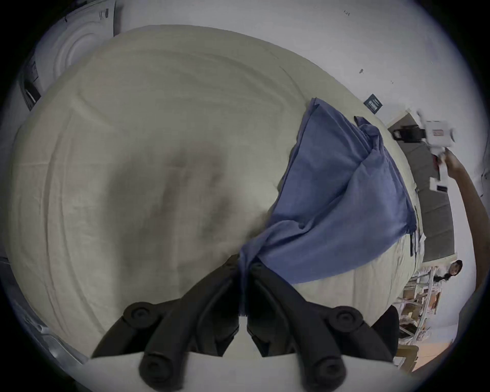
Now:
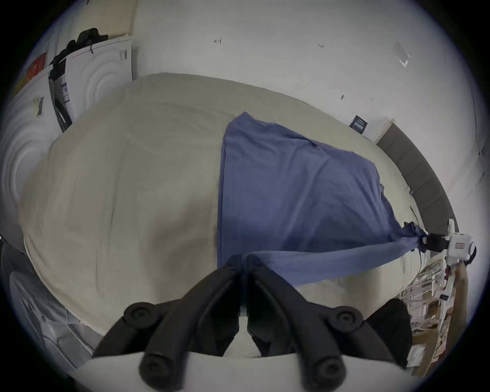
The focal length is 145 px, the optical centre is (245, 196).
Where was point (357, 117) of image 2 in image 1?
[373, 96]
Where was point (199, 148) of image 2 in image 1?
[163, 103]
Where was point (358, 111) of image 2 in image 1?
[375, 90]
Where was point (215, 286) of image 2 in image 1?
on the gripper
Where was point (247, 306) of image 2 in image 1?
on the gripper
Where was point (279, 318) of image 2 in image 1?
on the gripper
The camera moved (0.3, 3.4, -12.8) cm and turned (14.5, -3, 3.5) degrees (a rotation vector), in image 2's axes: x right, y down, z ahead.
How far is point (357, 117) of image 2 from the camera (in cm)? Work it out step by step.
Match in image 1: (373, 96)
Lens distortion: too large to triangulate
Estimated depth ≈ 88.5 cm
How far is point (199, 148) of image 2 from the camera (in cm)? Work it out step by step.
Match in image 1: (163, 103)
Lens distortion: too large to triangulate
Estimated depth ≈ 28.4 cm
